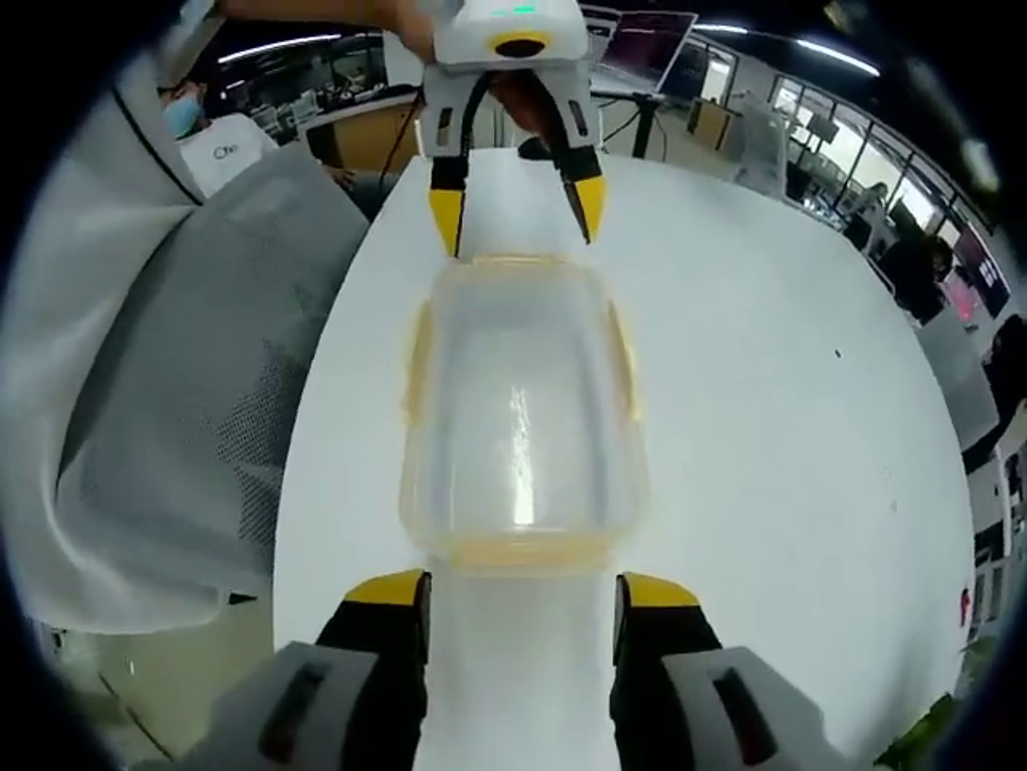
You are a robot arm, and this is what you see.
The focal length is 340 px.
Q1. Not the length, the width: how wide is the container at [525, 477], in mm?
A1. 167mm

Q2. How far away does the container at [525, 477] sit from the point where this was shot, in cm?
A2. Close to 21.5cm.

